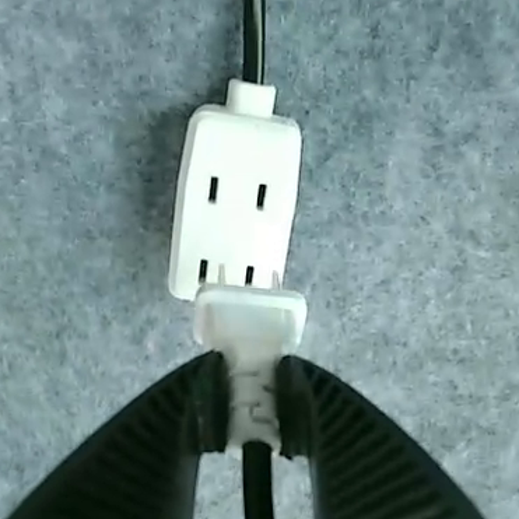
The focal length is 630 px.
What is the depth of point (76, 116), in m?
0.18
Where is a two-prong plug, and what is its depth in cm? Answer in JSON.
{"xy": [248, 322], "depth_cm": 13.4}
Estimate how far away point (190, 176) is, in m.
0.17
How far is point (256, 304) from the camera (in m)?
0.14
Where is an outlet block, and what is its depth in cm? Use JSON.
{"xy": [237, 195], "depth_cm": 17.1}
